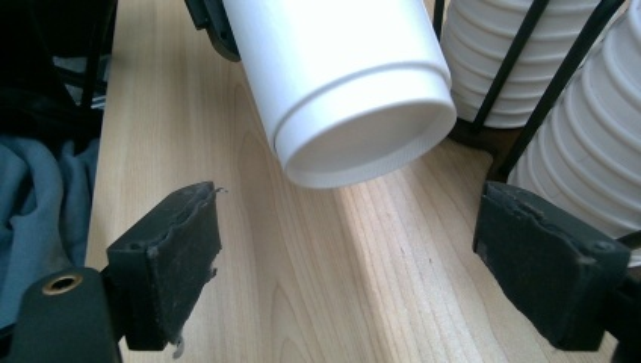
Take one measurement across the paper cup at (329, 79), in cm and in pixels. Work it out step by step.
Real span ≈ 5.7 cm
Edge pixels: (257, 102), (437, 46)
Span in the image = √((437 - 257)² + (102 - 46)²) = 189 px
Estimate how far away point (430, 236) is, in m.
0.21
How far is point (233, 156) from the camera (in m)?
0.26
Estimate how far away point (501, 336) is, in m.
0.18
